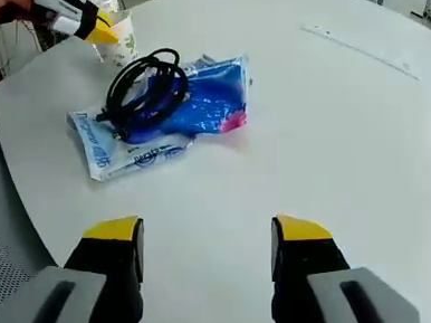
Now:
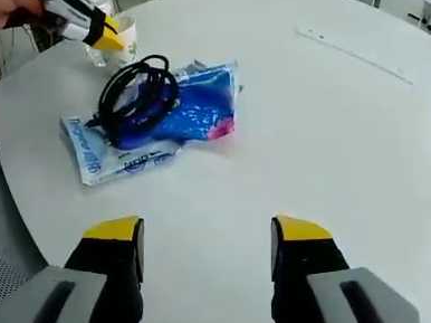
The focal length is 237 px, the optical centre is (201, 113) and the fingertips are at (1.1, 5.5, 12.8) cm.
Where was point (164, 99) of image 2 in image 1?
[174, 93]
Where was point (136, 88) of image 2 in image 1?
[145, 82]
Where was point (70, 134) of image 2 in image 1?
[78, 129]
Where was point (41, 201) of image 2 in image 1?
[48, 197]
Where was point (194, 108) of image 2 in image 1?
[205, 102]
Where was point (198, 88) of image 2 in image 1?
[208, 82]
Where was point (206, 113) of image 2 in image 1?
[216, 106]
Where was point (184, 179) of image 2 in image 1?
[194, 174]
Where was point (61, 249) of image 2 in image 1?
[65, 248]
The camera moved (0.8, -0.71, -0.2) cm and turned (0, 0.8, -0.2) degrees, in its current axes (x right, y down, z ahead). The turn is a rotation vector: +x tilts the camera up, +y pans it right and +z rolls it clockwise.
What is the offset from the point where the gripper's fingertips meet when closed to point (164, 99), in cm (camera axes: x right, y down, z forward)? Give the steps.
Match in image 1: (174, 93)
Lens distortion: small
Without the rotation = (174, 93) rotated by (0, -0.8, 0.2) degrees = (171, 93)
Disparity in x = 171 - 164 = 7 px, too small to triangulate
Depth: about 27.0 cm
Right of the camera = (x - centre x) * depth / focal length = (164 - 201) * 27.0 / 237 = -4.2 cm
Down from the camera = (y - centre y) * depth / focal length = (99 - 113) * 27.0 / 237 = -1.6 cm
From the fingertips = (right, down, depth) - fingertips = (-4.2, -1.6, 27.0) - (1.1, 5.5, 12.8) = (-5.3, -7.1, 14.2) cm
Between the fingers? no
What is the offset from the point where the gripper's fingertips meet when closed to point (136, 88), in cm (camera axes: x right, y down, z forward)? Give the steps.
Match in image 1: (145, 82)
Lens distortion: small
Without the rotation = (145, 82) rotated by (0, -0.8, 0.2) degrees = (142, 82)
Disparity in x = 142 - 136 = 6 px, too small to triangulate
Depth: about 29.4 cm
Right of the camera: about -8.2 cm
Down from the camera: about -3.2 cm
From the fingertips = (right, down, depth) - fingertips = (-8.2, -3.2, 29.4) - (1.1, 5.5, 12.8) = (-9.3, -8.7, 16.6) cm
Between the fingers? no
